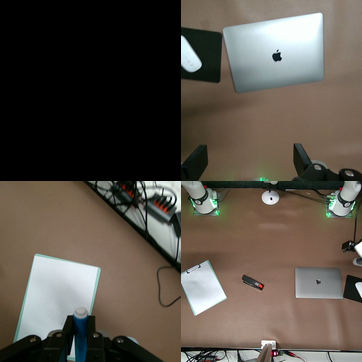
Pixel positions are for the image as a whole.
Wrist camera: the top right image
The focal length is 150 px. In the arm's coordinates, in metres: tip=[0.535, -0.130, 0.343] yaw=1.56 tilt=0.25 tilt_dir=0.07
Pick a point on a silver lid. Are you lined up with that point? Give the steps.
Silver lid: pixel (275, 52)
Going straight down, the gripper lands at: (255, 76)
Gap right in the image ≈ 0.065 m
Gap up in the image ≈ 0.077 m
Image right, in the arm's axes = (cos(yaw), sin(yaw)) = (cos(1.56), sin(1.56)) = (0.011, 1.000)
Image up, in the arm's axes = (-sin(yaw), cos(yaw)) = (-1.000, 0.011)
Move = gap right * image right + gap up * image up = 0.065 * (0.011, 1.000) + 0.077 * (-1.000, 0.011) = (-0.076, 0.066) m
Target = tip + move = (0.535, -0.130) + (-0.076, 0.066) = (0.459, -0.064) m
Length of the move = sqrt((-0.076)^2 + 0.066^2) = 0.101 m
Lined up (within 0.02 m)? 0.101 >= 0.02, so no
